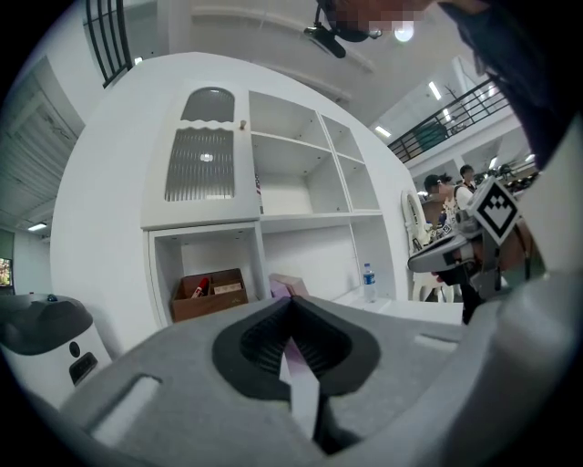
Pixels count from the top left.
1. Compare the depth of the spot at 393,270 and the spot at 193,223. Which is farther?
spot at 393,270
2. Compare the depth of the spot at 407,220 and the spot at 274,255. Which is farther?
spot at 407,220
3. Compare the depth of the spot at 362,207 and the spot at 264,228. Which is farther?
spot at 362,207
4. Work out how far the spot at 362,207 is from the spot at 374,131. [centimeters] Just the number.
516.1
